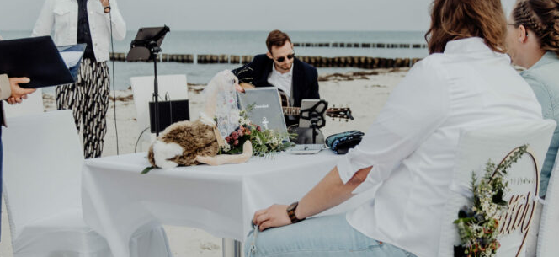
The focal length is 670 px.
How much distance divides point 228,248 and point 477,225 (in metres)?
1.31

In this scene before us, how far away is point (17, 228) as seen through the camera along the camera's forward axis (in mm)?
3151

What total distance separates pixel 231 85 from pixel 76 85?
3175 mm

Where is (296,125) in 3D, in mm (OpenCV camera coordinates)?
(101, -20, 4098)

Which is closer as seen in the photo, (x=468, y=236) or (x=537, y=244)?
(x=468, y=236)

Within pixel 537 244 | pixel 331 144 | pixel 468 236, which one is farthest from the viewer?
pixel 331 144

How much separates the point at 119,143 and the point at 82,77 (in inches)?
143

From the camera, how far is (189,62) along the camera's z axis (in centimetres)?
4100

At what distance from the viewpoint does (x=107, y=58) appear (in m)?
5.58

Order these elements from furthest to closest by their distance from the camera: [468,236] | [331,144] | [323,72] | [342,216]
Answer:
[323,72], [331,144], [342,216], [468,236]

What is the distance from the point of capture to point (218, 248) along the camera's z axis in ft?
14.7

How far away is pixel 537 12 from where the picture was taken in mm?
2979

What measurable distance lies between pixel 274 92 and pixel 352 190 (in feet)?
3.78

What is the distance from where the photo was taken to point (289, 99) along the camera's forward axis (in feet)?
16.9

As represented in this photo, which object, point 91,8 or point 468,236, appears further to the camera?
point 91,8

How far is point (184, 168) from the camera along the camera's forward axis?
2580mm

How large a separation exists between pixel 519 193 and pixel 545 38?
118 centimetres

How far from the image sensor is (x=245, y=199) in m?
2.36

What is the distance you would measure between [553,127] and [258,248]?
0.97 metres

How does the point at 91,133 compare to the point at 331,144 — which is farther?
the point at 91,133

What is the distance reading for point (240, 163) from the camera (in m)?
2.72

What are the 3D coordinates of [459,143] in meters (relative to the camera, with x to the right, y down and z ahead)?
(0.46, 0.04, 1.78)

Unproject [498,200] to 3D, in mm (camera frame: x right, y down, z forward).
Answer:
(589, 194, 1872)
